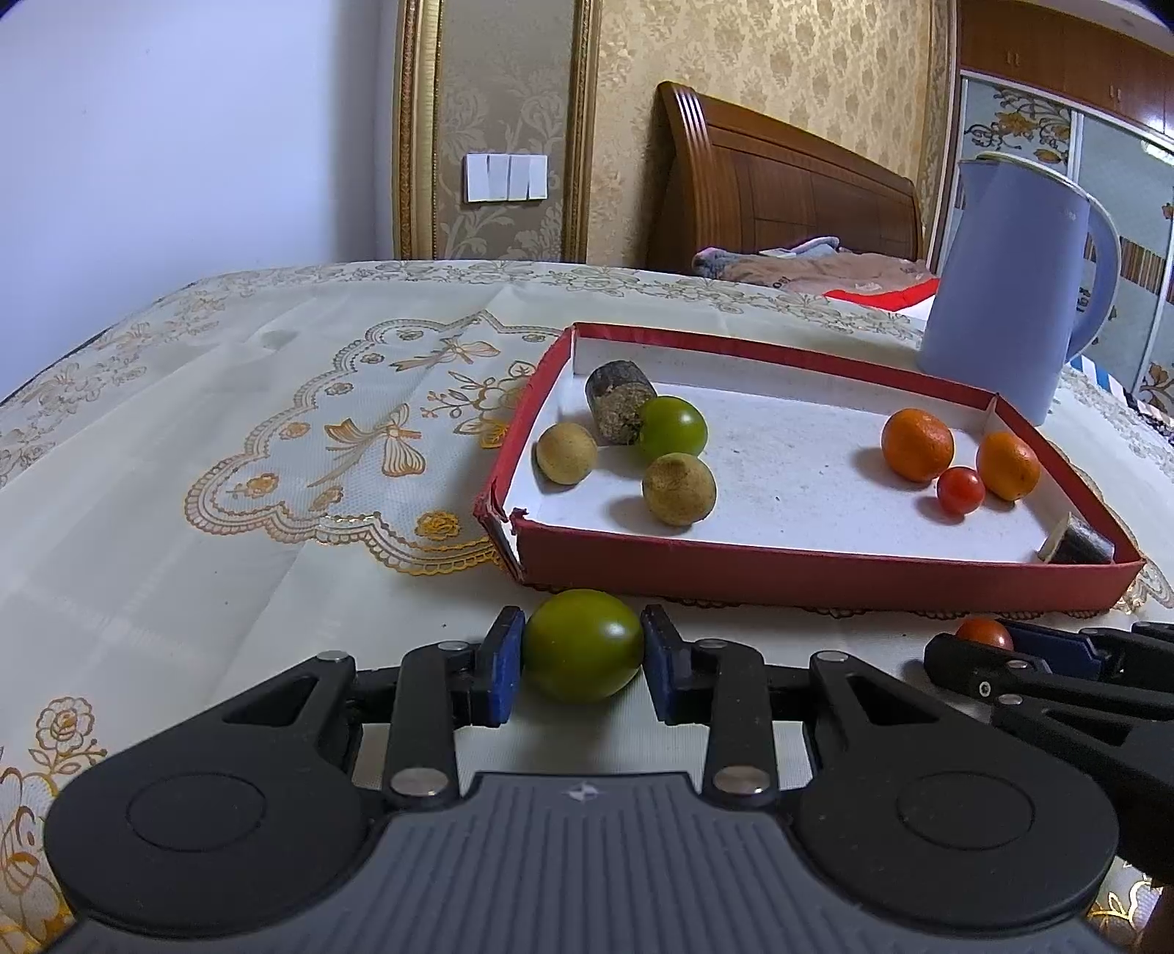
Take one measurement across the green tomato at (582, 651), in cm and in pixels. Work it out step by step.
Physical span ≈ 3.0 cm
Opposite edges: (582, 589), (582, 701)
Span in the image = 701 - 589 = 112 px
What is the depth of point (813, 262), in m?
1.268
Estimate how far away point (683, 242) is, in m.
1.154
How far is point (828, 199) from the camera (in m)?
1.490
